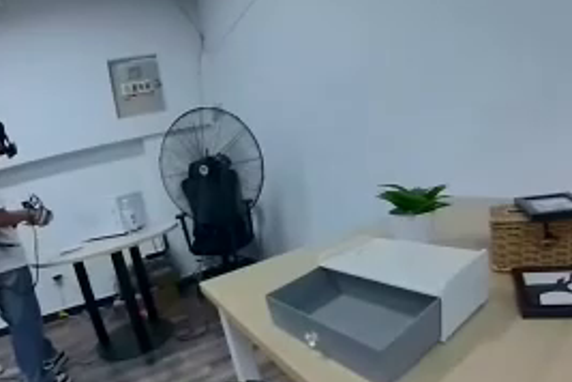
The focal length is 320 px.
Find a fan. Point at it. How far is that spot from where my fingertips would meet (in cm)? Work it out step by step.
Where the fingertips would meet: pixel (230, 380), depth ≈ 10.7 cm
Fan: pixel (208, 155), depth ≈ 225.6 cm
Forward = object depth - fingertip depth = 225.6 - 10.7 = 214.9 cm
Right of the fingertips ≈ -28.6 cm
Down from the fingertips ≈ -56.9 cm
Straight-line distance = sqrt(forward^2 + right^2 + down^2) = sqrt(214.9^2 + (-28.6)^2 + (-56.9)^2) = 224.1 cm
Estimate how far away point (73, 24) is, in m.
2.456
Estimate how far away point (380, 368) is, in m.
0.325
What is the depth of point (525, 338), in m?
0.324
